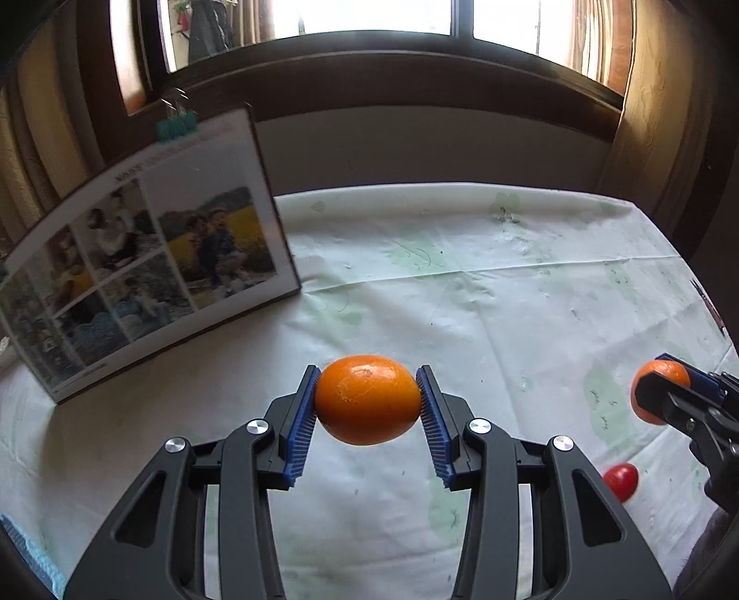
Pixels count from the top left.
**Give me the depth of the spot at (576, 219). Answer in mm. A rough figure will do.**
Depth: 280 mm.

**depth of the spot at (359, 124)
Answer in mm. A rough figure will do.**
461 mm from the camera.

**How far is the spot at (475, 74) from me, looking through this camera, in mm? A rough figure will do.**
Estimated at 394 mm.

